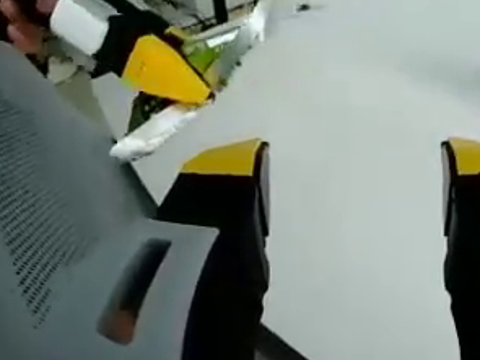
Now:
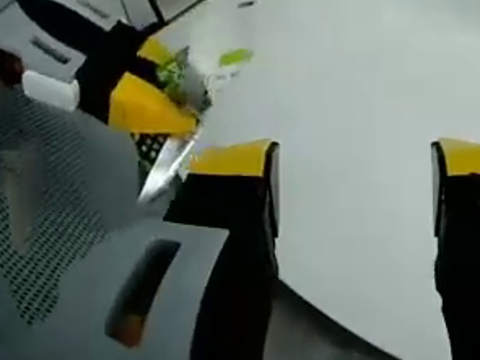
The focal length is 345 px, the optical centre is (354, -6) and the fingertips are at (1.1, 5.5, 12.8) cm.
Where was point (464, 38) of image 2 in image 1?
[439, 107]
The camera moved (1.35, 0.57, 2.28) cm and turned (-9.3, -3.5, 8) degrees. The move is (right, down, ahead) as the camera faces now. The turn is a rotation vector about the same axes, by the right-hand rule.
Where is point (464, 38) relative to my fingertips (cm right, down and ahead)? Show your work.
Same point in image 1: (439, 107)
Lens distortion: small
Without the rotation = (439, 107) rotated by (9.3, 3.5, -8) degrees = (469, 35)
Shift in x = 469 - 464 = 5 px, too small to triangulate
Estimated depth: about 34.2 cm
Right of the camera: about 11.4 cm
Down from the camera: about 4.5 cm
Offset = (right, down, depth) - fingertips = (11.4, 4.5, 34.2) - (1.1, 5.5, 12.8) = (10.3, -1.0, 21.4) cm
If I closed now, would that point be between the fingertips? no
